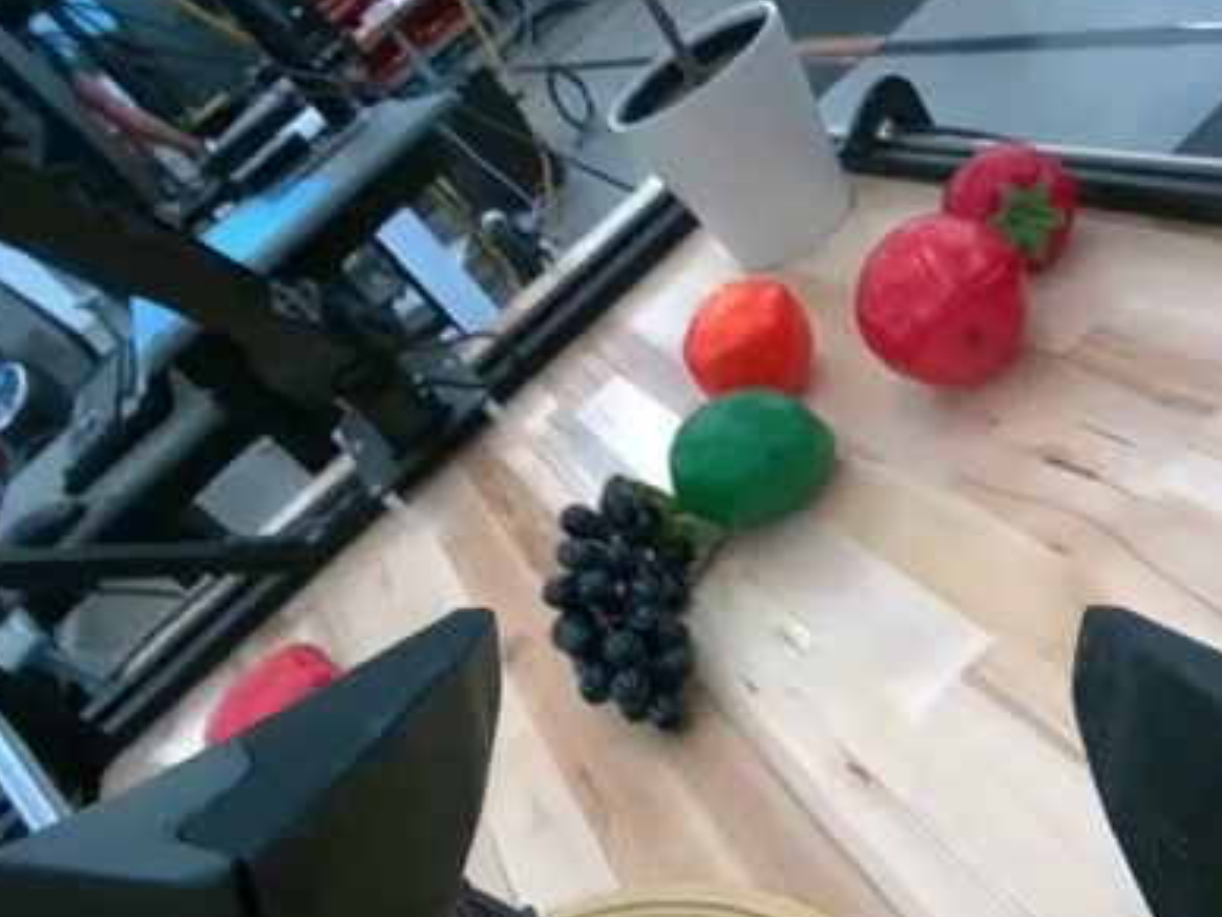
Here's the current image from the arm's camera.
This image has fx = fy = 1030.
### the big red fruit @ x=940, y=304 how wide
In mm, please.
79mm

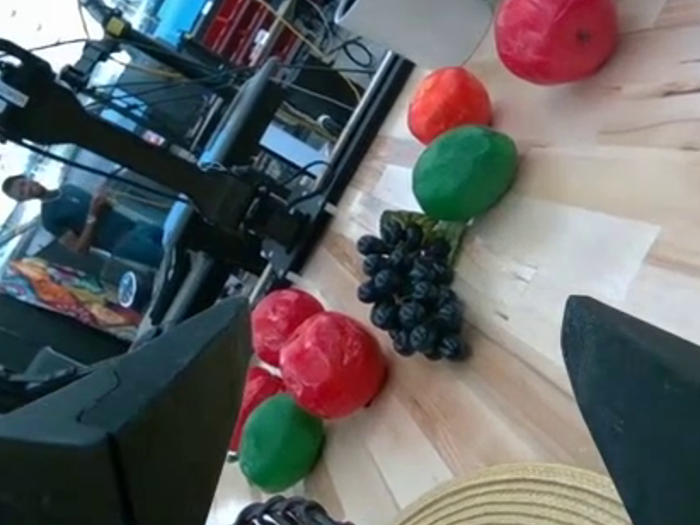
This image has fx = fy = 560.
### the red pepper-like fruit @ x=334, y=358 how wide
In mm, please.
77mm

